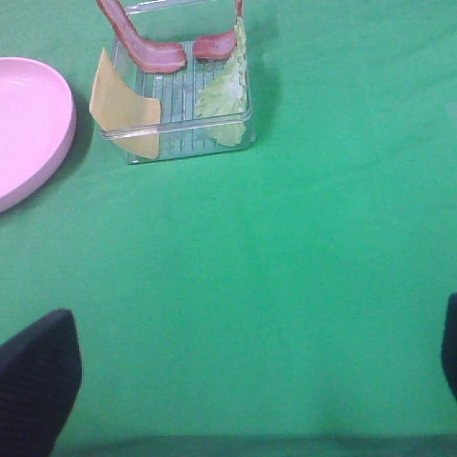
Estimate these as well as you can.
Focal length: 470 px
Q: lateral offset of the green cloth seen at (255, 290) from the end effector's fingertips. Answer: 0.7 cm to the right
How much approach distance remains between the fingertips and the green cloth? Answer: 21.1 cm
